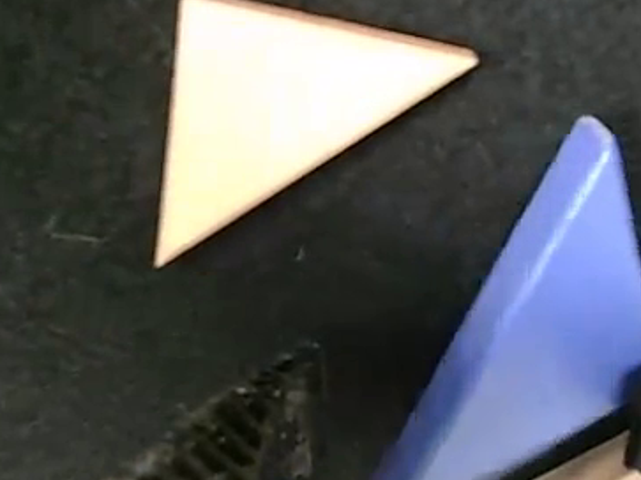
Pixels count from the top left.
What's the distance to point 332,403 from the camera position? About 5.1 inches.
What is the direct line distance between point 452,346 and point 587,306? About 0.9 inches.
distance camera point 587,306 About 4.4 inches.
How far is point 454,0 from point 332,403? About 2.6 inches.
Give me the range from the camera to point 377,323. About 4.8 inches.
